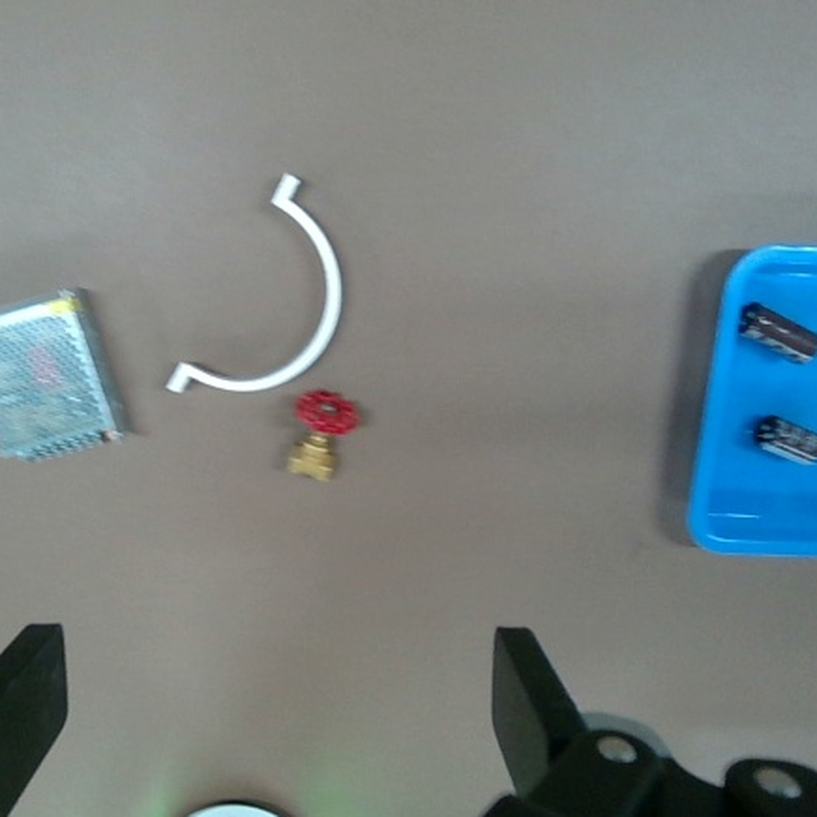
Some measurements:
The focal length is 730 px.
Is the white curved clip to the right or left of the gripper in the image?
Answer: left
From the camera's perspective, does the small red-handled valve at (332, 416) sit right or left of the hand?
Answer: right
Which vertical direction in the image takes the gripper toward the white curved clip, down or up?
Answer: up
